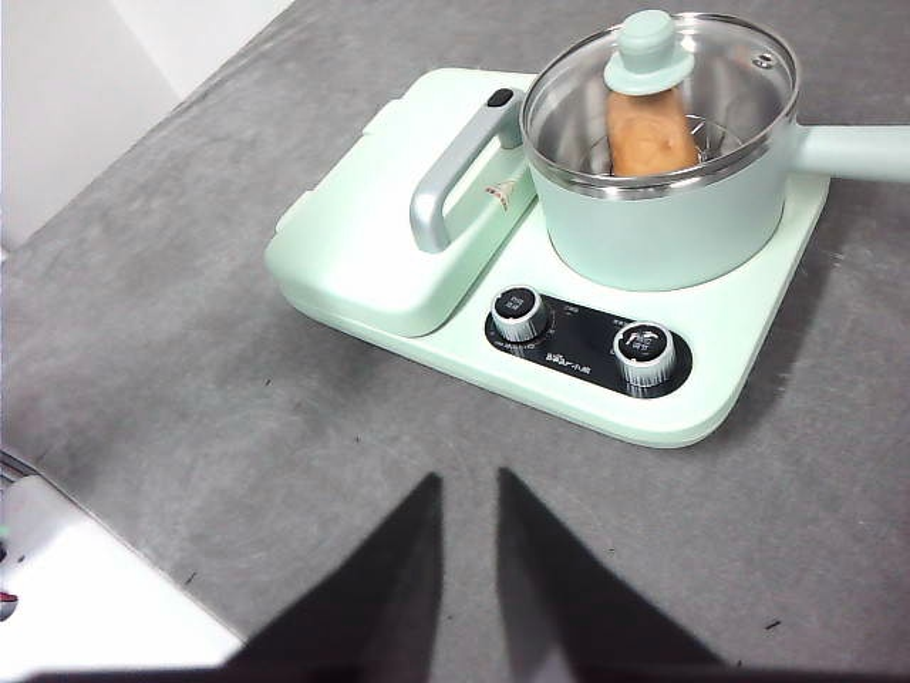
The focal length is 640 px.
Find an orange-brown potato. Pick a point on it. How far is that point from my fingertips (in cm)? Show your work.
Where the fingertips would meet: pixel (471, 493), depth ~ 12.3 cm
Orange-brown potato: pixel (649, 134), depth ~ 37.5 cm
Forward = object depth - fingertip depth = 37.5 - 12.3 = 25.2 cm
Right of the fingertips ~ 10.5 cm
Down from the fingertips ~ -14.9 cm
Straight-line distance = sqrt(forward**2 + right**2 + down**2) = sqrt(25.2**2 + 10.5**2 + (-14.9)**2) = 31.1 cm
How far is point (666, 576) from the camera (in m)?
0.357
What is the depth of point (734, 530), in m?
0.361
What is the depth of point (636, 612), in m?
0.075
